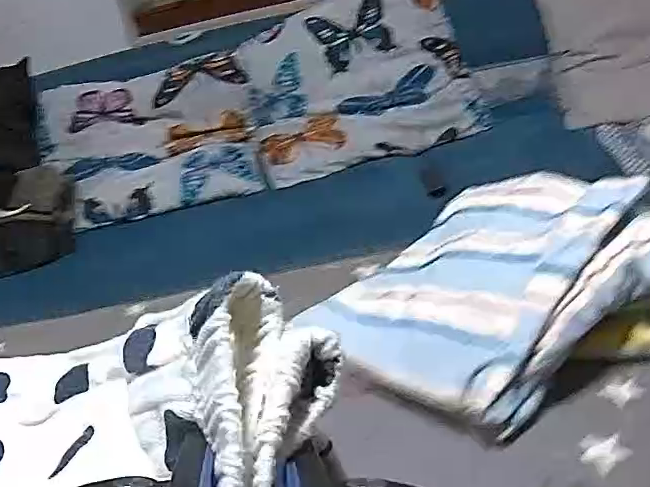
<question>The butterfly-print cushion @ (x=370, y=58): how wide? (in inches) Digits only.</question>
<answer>22.0</answer>
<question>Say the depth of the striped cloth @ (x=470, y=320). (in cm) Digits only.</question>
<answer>42.2</answer>
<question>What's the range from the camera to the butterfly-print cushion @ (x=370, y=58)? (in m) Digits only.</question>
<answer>1.805</answer>
